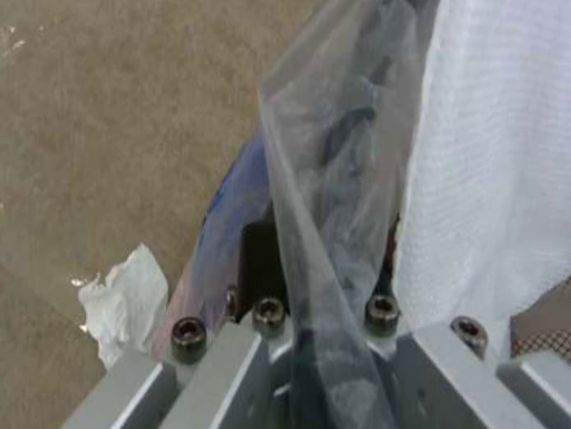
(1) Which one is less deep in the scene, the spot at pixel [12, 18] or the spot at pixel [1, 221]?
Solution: The spot at pixel [1, 221]
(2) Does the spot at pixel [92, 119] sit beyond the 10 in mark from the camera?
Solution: Yes
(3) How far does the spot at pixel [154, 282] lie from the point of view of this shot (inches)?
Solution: Around 17.3 in
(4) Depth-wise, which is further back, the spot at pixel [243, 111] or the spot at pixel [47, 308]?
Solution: The spot at pixel [243, 111]
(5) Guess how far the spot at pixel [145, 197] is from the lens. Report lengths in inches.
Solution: Around 19.0 in
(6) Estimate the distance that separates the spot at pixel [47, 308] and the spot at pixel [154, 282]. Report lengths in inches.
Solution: Around 4.3 in
